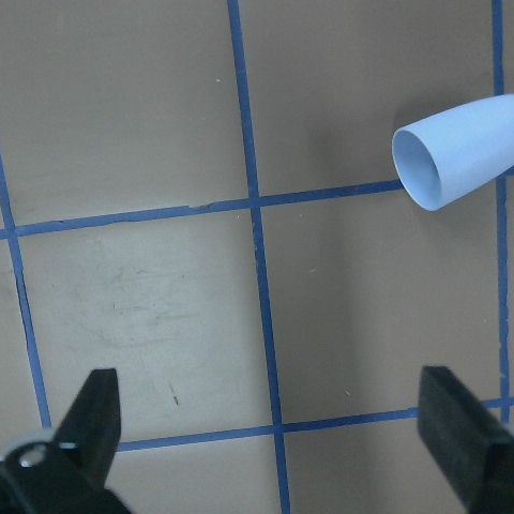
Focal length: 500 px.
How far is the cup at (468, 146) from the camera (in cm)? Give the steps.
Real size: about 6.9 cm
Edge pixels: (451, 110), (486, 181)
Size in the image = sqrt((486 - 451)^2 + (181 - 110)^2) = 79 px
Distance = focal length * real size / size in the image = 500 * 6.9 / 79 = 43.7 cm
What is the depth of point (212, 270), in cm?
48.7
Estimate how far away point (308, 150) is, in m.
0.475
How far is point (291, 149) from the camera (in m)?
0.474
